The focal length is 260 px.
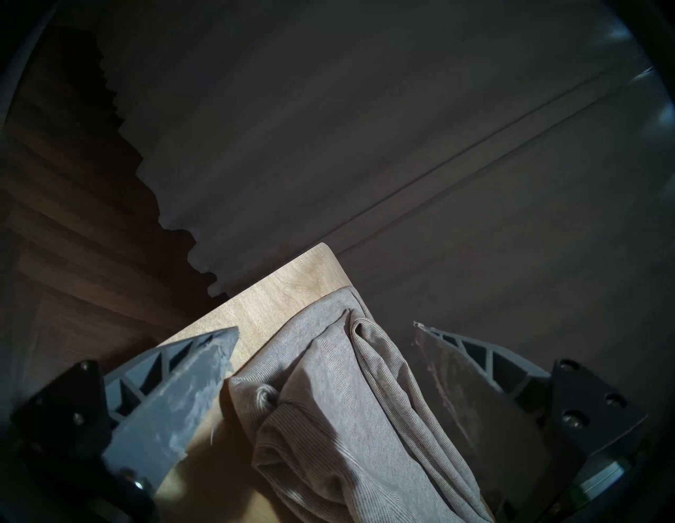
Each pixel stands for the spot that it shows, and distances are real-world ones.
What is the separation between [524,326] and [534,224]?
354mm

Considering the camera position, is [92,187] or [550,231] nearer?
[550,231]

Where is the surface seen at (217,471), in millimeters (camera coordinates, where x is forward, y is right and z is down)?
(106, -55, 102)

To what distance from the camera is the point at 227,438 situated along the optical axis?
121mm

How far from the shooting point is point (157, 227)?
1034 millimetres

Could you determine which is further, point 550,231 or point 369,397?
point 550,231

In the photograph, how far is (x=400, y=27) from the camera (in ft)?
2.147

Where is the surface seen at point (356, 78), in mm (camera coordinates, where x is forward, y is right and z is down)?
(728, 76, -551)

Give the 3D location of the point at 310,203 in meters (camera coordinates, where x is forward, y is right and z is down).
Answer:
(0.874, -0.071, -0.193)

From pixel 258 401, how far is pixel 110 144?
54.44 inches

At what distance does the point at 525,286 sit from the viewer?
2.546 feet

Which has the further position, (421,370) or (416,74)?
(421,370)

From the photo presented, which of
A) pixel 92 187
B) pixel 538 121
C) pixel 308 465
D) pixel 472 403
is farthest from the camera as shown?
pixel 92 187

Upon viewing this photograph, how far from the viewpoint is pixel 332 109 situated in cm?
77.1

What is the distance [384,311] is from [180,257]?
34.77 inches

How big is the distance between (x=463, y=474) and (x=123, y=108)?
1613 millimetres

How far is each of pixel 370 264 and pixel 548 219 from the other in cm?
58.2

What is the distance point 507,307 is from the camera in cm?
80.9

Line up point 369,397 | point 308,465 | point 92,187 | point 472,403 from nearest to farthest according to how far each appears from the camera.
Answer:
point 472,403 → point 308,465 → point 369,397 → point 92,187

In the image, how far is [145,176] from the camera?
1.030 m

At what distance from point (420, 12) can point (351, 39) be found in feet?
0.735

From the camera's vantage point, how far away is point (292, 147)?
0.834m

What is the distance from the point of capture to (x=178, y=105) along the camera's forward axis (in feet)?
2.929
